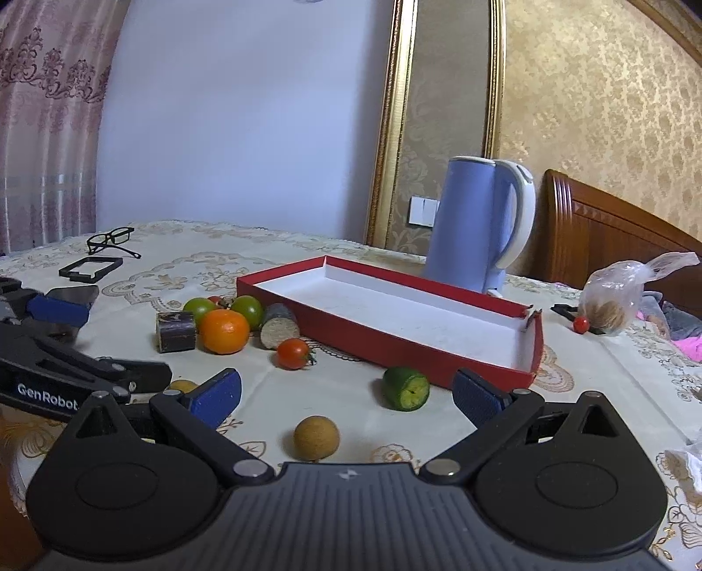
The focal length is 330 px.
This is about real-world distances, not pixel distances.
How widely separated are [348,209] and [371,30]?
71.5 cm

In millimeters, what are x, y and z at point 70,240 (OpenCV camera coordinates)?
(-675, -128, 581)

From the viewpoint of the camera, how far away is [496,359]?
1.024ft

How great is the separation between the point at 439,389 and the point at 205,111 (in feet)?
4.12

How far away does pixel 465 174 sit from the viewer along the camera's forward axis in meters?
0.48

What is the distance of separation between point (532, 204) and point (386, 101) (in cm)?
72.4

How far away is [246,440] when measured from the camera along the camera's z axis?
7.08 inches

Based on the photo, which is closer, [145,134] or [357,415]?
[357,415]

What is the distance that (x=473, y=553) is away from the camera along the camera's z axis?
0.03m

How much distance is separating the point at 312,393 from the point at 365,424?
0.05 metres

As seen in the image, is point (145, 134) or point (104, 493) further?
point (145, 134)

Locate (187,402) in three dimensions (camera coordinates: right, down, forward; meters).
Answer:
(-0.049, 0.033, 0.088)

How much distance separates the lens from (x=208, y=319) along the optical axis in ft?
0.87

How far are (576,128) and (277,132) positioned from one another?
1.18 m

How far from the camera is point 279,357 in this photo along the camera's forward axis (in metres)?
0.26

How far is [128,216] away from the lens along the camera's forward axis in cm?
115.0

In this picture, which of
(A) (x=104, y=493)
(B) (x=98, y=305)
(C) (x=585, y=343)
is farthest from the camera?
(C) (x=585, y=343)

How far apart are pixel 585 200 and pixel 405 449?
1.26 metres

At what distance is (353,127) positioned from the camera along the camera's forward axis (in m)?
1.05

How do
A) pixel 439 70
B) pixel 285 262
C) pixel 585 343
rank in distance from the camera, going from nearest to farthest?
pixel 585 343
pixel 285 262
pixel 439 70

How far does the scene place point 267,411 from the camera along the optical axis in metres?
0.21

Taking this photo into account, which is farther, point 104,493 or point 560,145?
point 560,145

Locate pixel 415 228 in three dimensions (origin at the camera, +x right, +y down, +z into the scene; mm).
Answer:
(225, -215, 1061)
